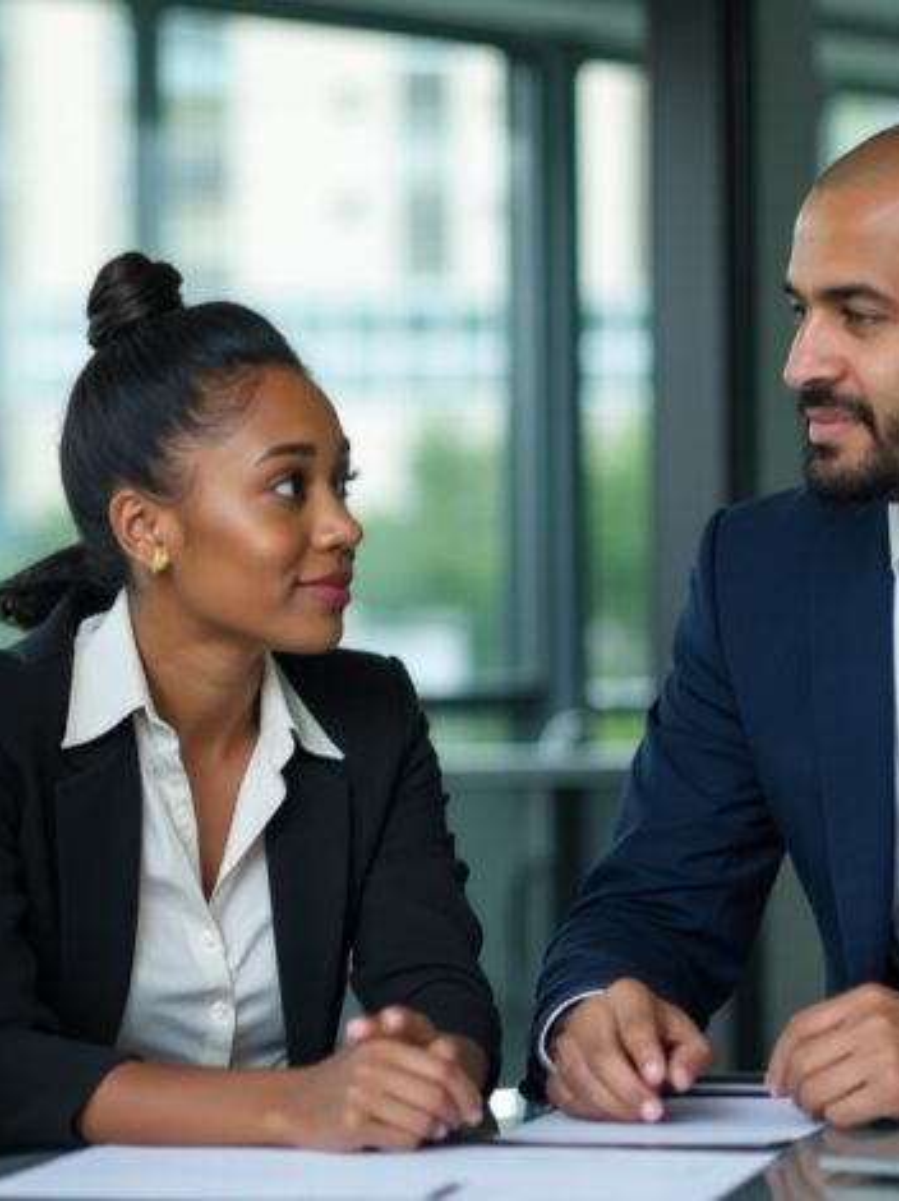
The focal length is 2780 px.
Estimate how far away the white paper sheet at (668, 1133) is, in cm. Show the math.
Endpoints: (500, 1128), (820, 1128)
Physical size ≈ 23.7 cm
Size in the image = 820 - 500 = 320 px
Distance from the camera = focal length × physical size / size in the image = 2780 × 23.7 / 320 = 205.9 cm
